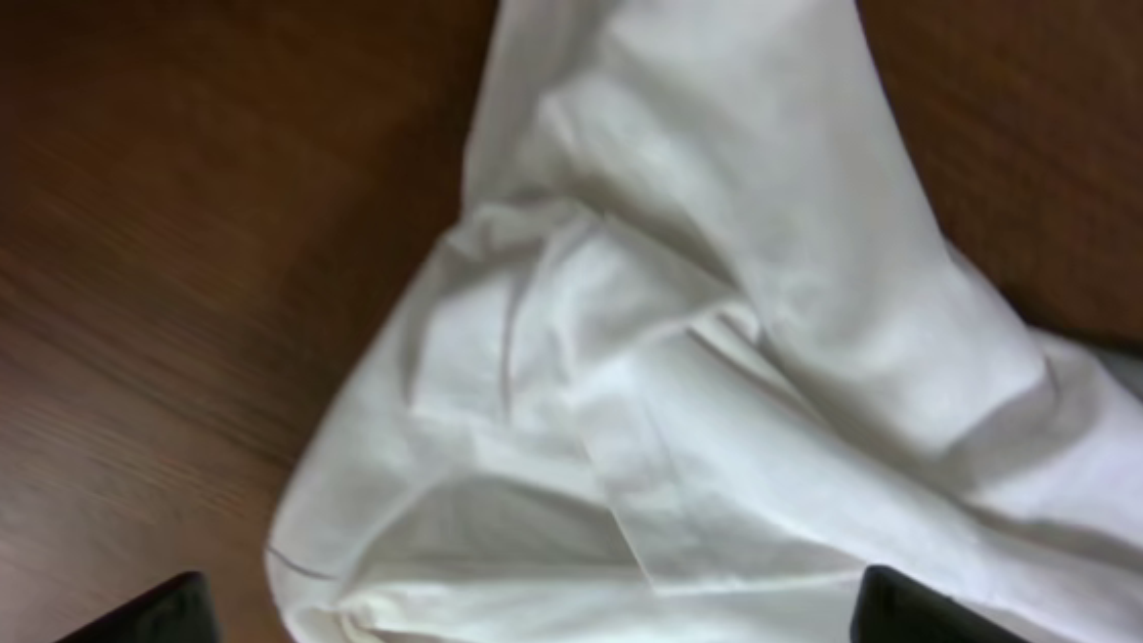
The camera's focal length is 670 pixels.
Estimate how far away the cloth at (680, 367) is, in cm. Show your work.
Physical size ≈ 22.4 cm
Opposite edges: (357, 367), (1098, 367)
Size in the image = 1098 - 357 = 741 px
Depth = focal length * physical size / size in the image = 670 * 22.4 / 741 = 20.3 cm
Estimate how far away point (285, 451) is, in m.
0.202
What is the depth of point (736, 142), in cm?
19.2
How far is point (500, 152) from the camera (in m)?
0.190
